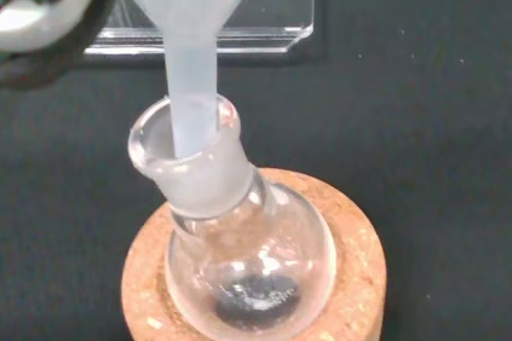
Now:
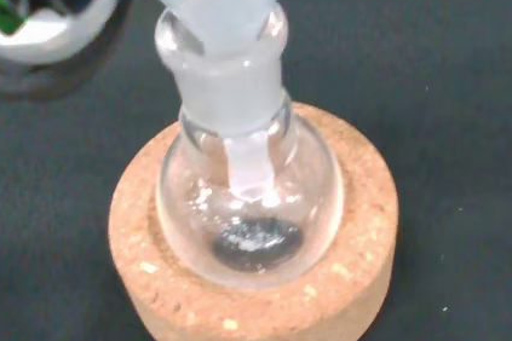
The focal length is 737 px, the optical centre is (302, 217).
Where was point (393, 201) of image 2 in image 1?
[382, 275]
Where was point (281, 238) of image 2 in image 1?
[278, 300]
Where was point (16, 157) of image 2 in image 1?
[43, 204]
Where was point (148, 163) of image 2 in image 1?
[161, 224]
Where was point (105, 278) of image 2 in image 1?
[117, 325]
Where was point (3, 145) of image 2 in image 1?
[31, 191]
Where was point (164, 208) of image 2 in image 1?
[170, 267]
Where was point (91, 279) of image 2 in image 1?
[104, 325]
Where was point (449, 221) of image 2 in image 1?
[437, 287]
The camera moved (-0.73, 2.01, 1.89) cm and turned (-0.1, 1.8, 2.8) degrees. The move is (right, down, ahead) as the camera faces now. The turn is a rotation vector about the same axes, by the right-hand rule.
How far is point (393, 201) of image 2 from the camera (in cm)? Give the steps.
Match in image 1: (382, 275)
Lens distortion: small
With the camera's turn undone = (382, 275) rotated by (0.1, -1.8, -2.8) degrees = (361, 270)
Disparity in y = 270 - 201 = 69 px
Pixels from centre = 270 - 217 = 53 px
Depth = (focal length * move down - pixels from centre * move ahead) / disparity = (737 * 2.01 - 53 * 1.89) / 69 = (1481.37 - 100.17) / 69 = 1381.2 / 69 = 20.0 cm
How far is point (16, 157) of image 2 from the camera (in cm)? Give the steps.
Match in image 1: (43, 204)
Lens distortion: small
With the camera's turn undone = (43, 204) rotated by (0.1, -1.8, -2.8) degrees = (16, 216)
Disparity in y = 216 - 157 = 59 px
Pixels from centre = 216 - 217 = -1 px
Depth = (focal length * move down - pixels from centre * move ahead) / disparity = (737 * 2.01 - (-1) * 1.89) / 59 = (1481.37 - (-1.89)) / 59 = 1483.26 / 59 = 25.1 cm
